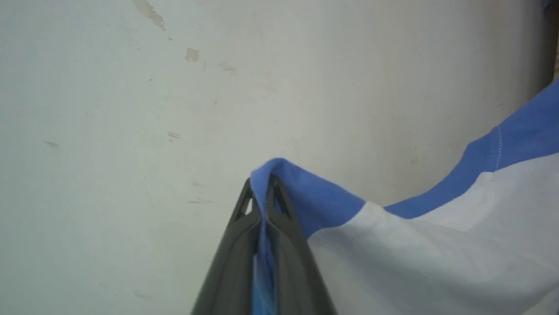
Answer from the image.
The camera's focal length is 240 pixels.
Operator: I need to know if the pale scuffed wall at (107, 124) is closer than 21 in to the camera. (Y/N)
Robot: Y
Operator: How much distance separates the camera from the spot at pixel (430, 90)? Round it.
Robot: about 49 cm
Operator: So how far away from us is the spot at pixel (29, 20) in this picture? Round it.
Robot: about 23 cm
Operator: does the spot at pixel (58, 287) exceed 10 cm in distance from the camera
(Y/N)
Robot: Y
